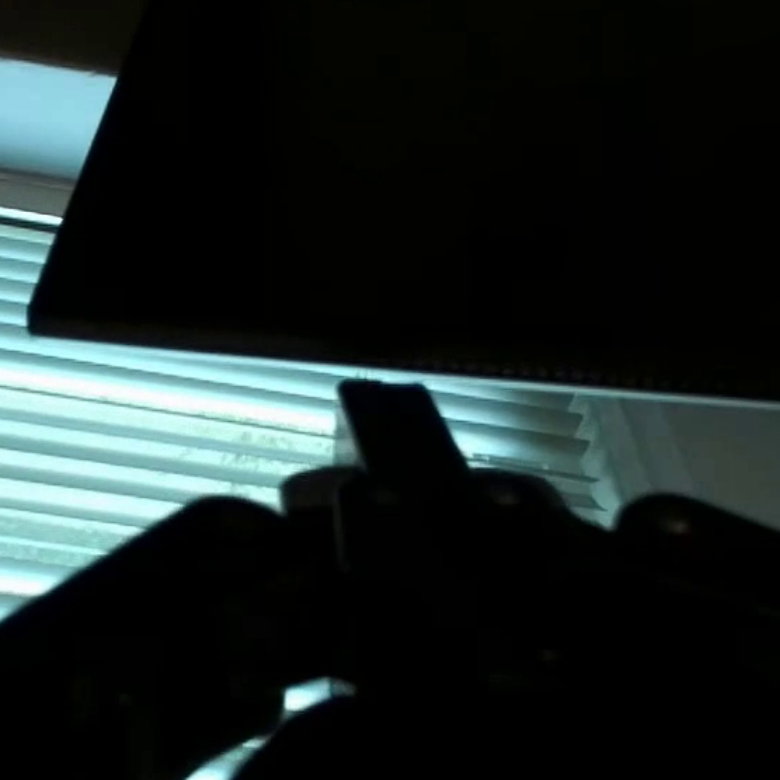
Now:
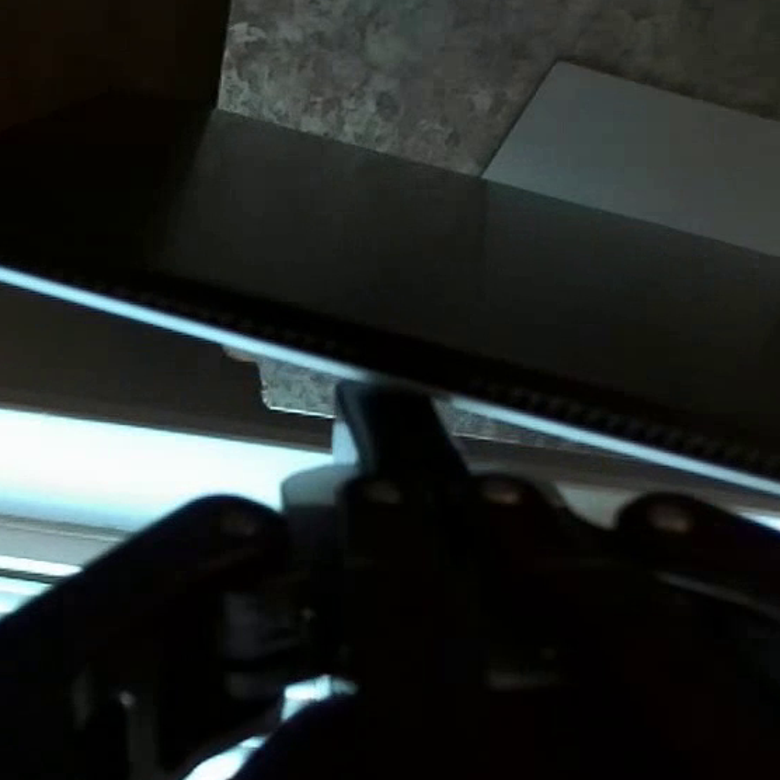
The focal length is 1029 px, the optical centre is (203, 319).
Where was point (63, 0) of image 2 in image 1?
out of view
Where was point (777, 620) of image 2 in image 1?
on the gripper
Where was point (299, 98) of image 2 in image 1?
out of view
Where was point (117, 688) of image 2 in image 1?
on the gripper
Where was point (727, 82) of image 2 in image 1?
out of view
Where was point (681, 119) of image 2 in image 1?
out of view
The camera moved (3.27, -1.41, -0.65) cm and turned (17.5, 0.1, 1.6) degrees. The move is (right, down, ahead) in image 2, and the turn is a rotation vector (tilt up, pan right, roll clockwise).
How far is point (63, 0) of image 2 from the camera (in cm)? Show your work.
Same point in image 1: out of view, so can't triangulate
Estimated depth ≈ 109.3 cm
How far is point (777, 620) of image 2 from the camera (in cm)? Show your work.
Same point in image 1: it moves with the camera, so can't triangulate
Estimated depth ≈ 10.7 cm
